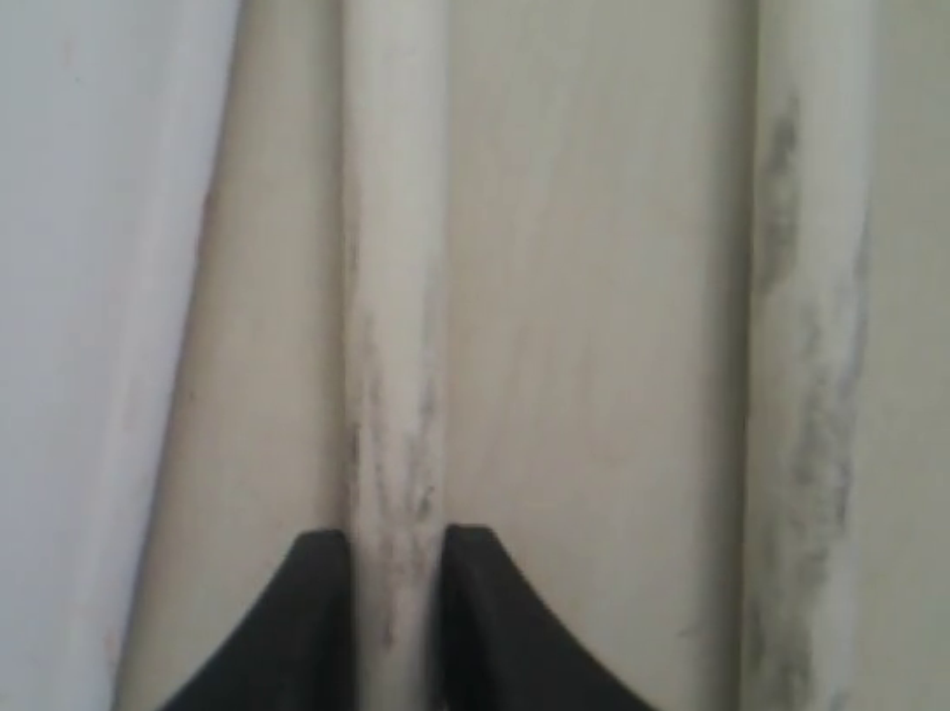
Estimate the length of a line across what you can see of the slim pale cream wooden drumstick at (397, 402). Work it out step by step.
True size ≈ 1.2 cm
Endpoints: (346, 402), (444, 402)
Apparent size = 444 − 346 = 98 px
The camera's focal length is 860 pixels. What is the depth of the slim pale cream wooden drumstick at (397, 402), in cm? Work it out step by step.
Depth = focal length × true size ÷ apparent size = 860 × 1.2 ÷ 98 = 10.5 cm
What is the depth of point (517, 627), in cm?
8.9
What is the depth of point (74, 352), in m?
0.117
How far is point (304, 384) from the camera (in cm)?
12.1
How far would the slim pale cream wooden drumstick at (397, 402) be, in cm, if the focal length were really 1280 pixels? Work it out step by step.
Depth = focal length × true size ÷ apparent size = 1280 × 1.2 ÷ 98 = 15.7 cm
